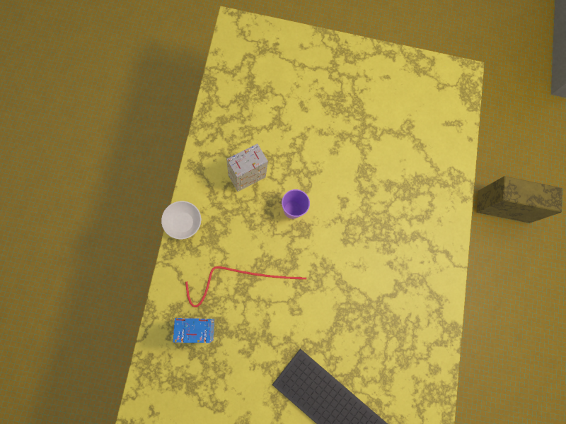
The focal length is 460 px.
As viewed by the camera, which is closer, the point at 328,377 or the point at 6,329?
the point at 328,377

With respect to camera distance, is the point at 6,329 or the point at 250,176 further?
the point at 6,329

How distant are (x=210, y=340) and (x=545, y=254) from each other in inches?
67.06

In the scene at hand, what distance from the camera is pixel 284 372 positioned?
1.324 meters

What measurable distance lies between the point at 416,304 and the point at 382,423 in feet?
1.185

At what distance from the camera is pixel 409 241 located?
4.793 feet

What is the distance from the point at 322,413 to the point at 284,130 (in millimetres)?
877

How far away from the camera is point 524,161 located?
2246 mm

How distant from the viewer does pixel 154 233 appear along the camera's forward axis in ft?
6.606

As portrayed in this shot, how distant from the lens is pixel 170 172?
2083mm

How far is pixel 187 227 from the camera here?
55.42 inches

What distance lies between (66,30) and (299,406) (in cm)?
200.7

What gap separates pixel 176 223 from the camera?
4.617 feet

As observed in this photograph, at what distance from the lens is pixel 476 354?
2.010 meters

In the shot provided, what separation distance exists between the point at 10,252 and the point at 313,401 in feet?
4.739

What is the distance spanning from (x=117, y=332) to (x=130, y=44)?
1346mm

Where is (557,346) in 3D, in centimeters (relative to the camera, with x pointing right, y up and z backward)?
(122.5, -60.2, -204.8)

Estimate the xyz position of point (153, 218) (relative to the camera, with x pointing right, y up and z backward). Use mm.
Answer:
(-572, -27, -2029)

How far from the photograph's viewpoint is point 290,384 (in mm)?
1315

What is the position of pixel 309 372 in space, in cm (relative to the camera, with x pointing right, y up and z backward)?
(7.7, -46.4, -132.7)
